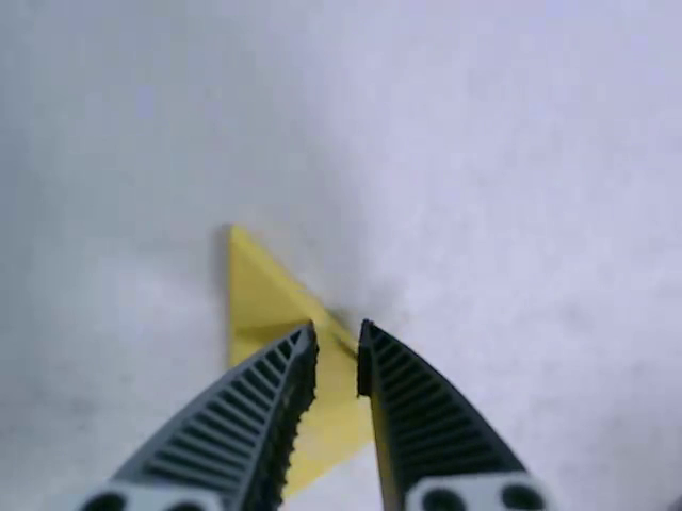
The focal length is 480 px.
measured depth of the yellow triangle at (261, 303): 0.129 m
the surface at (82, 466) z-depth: 0.155 m
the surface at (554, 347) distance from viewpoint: 0.141 m
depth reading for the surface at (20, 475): 0.156 m
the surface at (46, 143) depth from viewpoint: 0.118 m
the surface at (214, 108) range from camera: 0.115 m
